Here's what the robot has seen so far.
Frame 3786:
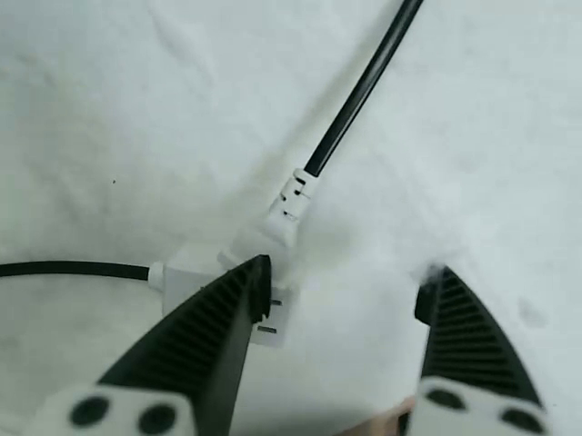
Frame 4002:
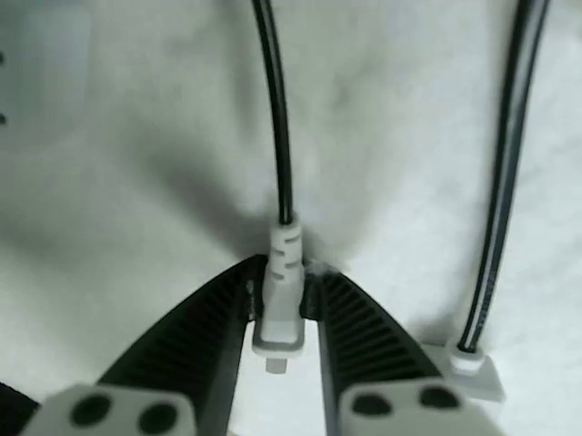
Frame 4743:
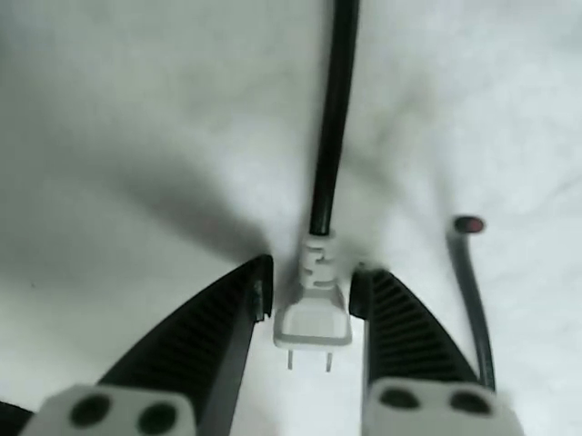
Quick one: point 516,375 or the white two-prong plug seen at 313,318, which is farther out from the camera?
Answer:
point 516,375
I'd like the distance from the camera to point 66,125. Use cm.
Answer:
8.5 centimeters
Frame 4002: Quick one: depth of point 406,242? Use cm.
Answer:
11.2 centimeters
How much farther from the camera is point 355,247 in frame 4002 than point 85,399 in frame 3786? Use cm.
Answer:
4.1 centimeters
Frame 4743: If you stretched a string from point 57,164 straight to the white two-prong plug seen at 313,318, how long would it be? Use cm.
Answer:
7.5 centimeters
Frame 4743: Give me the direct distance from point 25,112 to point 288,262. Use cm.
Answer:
6.8 centimeters
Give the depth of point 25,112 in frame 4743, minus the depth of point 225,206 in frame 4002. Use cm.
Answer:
-2.6 centimeters
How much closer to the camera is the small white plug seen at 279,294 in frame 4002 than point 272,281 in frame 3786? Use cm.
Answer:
2.6 centimeters
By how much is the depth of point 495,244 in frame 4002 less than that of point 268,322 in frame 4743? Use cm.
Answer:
2.1 centimeters
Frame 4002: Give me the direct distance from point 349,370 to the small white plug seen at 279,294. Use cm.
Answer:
3.0 centimeters
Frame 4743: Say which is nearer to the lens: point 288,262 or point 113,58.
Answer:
point 113,58
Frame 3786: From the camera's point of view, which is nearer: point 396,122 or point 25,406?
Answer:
point 396,122
